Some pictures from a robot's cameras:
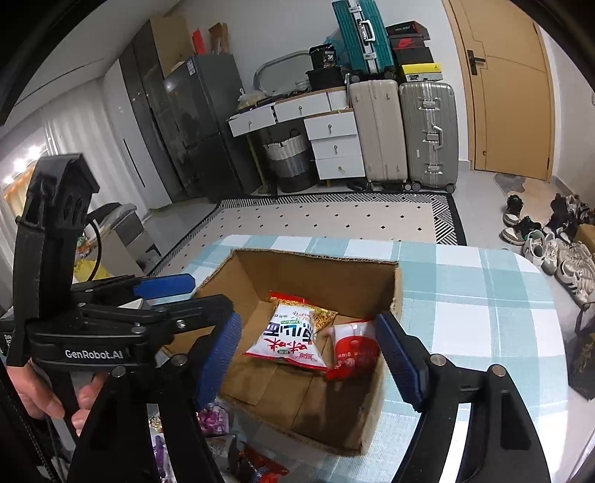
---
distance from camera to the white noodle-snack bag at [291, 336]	0.21 m
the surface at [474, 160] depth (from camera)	1.39 m
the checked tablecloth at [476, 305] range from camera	0.22 m
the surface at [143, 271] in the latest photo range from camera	1.42 m
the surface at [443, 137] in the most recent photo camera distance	1.03 m
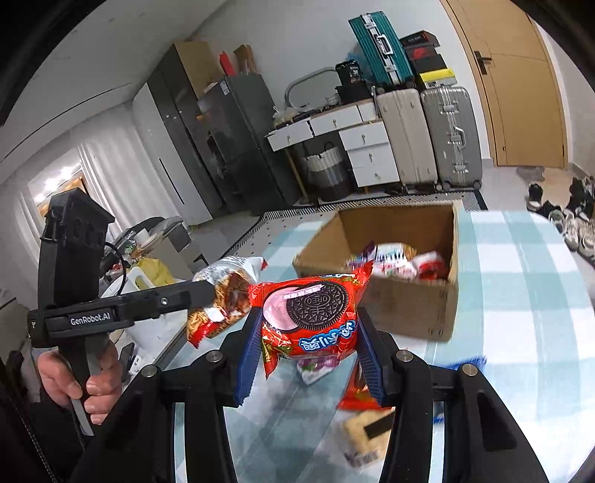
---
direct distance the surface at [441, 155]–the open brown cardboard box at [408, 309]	1.49 m
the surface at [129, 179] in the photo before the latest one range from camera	2.32 m
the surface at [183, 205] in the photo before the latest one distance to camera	2.42 m
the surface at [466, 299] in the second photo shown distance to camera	0.25 m
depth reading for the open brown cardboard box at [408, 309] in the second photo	0.21 m
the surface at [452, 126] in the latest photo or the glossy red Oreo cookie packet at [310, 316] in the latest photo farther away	the surface at [452, 126] in the latest photo
